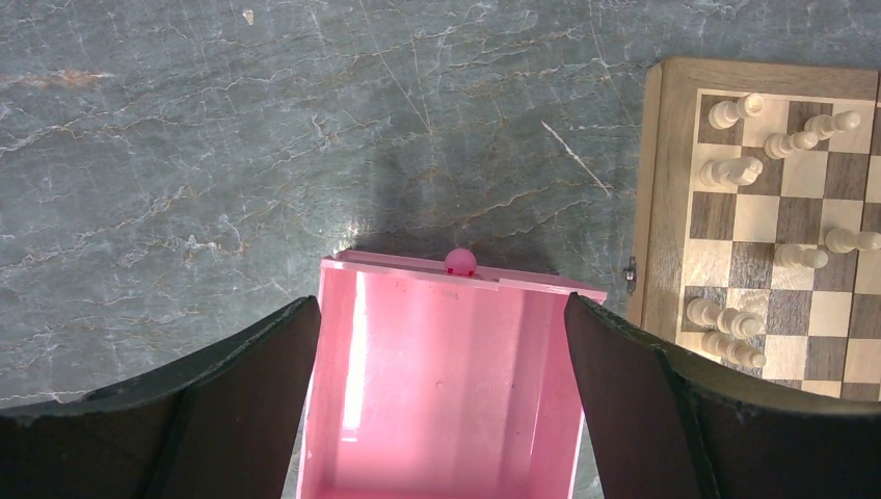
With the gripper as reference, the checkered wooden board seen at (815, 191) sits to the right.
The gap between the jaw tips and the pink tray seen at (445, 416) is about 7.2 inches.
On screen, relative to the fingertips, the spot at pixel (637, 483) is lower.
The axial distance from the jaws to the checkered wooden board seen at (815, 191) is 5.3 inches.
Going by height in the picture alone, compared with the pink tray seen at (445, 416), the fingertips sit higher.
